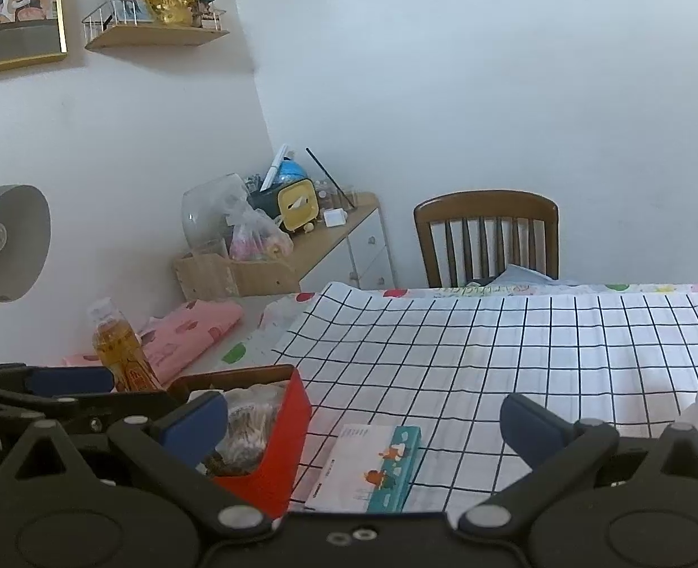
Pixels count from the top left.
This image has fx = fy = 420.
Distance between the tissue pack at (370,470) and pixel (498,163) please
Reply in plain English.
Just about 1.089 m.

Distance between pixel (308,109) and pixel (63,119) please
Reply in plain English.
Just about 0.831 m.

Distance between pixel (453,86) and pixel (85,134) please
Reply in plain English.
Just about 1.014 m.

